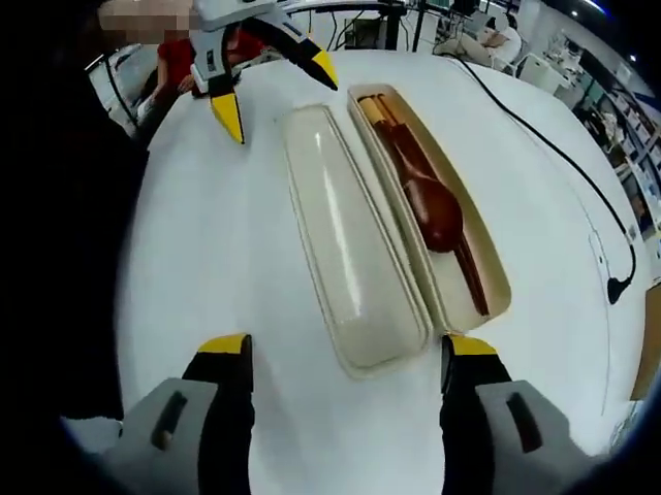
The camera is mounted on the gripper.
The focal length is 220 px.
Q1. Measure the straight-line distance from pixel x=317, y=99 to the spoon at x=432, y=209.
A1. Roughly 18.9 centimeters.

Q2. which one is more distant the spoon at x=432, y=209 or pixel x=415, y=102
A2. Pixel x=415, y=102.

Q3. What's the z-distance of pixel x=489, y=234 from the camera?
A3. Roughly 11.9 centimeters.

